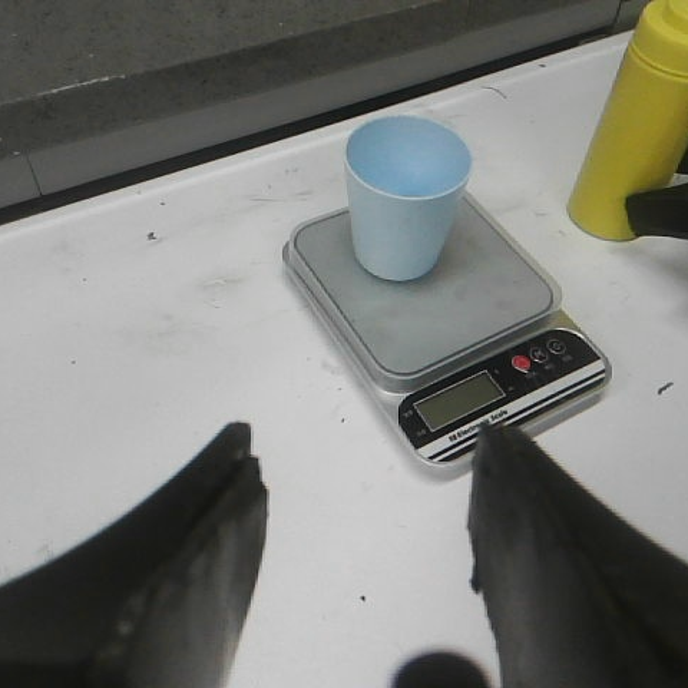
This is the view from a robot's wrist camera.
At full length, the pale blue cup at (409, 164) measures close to 9.9 cm.
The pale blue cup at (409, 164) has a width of 6.3 cm.
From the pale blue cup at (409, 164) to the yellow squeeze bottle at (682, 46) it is 17.6 cm.
